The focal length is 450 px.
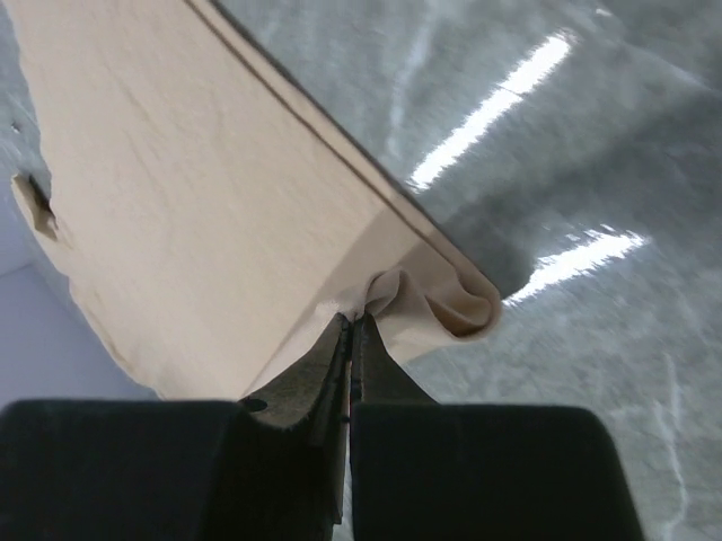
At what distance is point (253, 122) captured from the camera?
21.1 cm

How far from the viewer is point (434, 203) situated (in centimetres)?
16.9

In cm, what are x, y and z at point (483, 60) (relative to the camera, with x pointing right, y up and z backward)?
(3.3, 6.2, -13.0)

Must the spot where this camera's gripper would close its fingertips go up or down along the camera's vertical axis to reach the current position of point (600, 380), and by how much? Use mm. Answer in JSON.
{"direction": "down", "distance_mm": 23}

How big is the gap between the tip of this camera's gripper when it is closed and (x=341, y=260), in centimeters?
7.8

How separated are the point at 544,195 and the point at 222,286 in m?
0.255

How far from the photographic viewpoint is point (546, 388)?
0.182 metres

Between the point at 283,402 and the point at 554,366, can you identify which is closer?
the point at 283,402

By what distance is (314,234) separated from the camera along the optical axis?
0.744ft

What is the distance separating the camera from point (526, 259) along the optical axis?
157 mm

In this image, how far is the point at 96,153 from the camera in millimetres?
354

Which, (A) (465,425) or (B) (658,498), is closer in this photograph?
(A) (465,425)

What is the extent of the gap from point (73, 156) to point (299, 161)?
29.7 cm

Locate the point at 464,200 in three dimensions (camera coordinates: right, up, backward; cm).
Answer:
(3.4, 2.5, -16.0)

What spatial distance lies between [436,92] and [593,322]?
0.095m

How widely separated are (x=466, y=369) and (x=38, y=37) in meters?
0.363

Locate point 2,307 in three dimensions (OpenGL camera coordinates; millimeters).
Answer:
(-701, -74, -835)

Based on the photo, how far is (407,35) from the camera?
0.141m

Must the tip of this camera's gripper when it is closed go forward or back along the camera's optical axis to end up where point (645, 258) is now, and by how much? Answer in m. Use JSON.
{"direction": "back", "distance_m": 0.019}

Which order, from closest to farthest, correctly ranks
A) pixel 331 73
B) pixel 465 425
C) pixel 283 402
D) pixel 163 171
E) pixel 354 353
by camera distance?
pixel 465 425 → pixel 283 402 → pixel 354 353 → pixel 331 73 → pixel 163 171

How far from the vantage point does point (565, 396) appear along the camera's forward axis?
0.581ft

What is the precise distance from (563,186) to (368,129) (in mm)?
75

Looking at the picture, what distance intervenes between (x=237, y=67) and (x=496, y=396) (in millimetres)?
190

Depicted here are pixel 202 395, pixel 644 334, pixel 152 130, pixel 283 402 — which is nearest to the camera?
pixel 283 402

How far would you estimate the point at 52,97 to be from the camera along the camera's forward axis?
1.152ft

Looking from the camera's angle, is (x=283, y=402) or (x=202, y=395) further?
(x=202, y=395)

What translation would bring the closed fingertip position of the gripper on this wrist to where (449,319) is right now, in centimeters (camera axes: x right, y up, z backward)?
(3.7, -0.2, -3.2)
